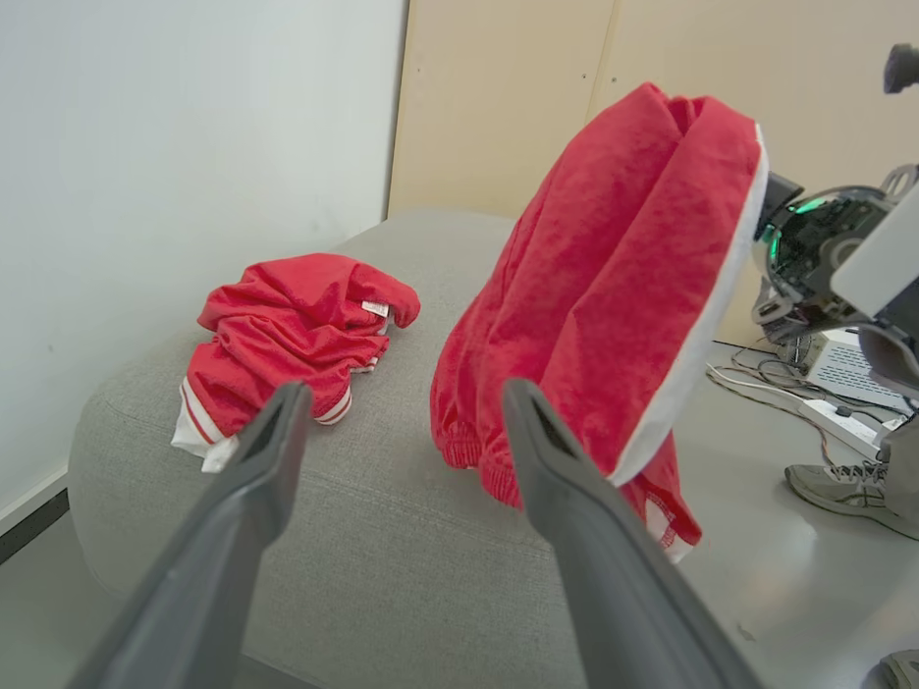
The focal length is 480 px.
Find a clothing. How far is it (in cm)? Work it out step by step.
Position in the image: (300, 319)
Edges: (203, 456), (348, 257)
Apparent size = sqrt((348 - 203)^2 + (456 - 257)^2) = 246 px
True size ≈ 22.2 cm
Distance from the camera = focal length * true size / apparent size = 480 * 22.2 / 246 = 43.3 cm
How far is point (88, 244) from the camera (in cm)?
62.8
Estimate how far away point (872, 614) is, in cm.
69.4
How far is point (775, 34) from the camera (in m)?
1.127
